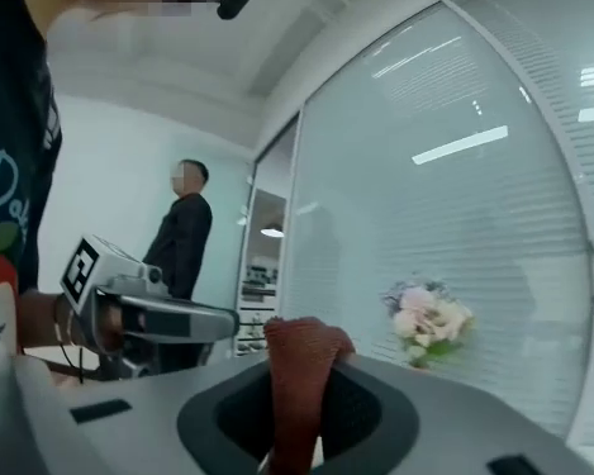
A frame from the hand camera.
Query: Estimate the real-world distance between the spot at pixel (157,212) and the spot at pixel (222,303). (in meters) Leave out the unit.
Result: 0.97
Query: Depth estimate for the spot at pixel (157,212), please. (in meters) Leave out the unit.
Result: 1.42
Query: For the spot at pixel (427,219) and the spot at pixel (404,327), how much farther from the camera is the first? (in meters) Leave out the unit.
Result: 0.18
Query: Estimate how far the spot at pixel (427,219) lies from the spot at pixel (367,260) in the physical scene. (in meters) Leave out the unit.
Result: 0.22
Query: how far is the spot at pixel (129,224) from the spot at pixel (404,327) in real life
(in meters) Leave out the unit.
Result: 1.86
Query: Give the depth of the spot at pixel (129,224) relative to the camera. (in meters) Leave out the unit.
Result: 1.28
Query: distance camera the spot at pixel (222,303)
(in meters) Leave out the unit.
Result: 1.61
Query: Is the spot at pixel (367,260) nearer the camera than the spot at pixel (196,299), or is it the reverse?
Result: spot at pixel (367,260)
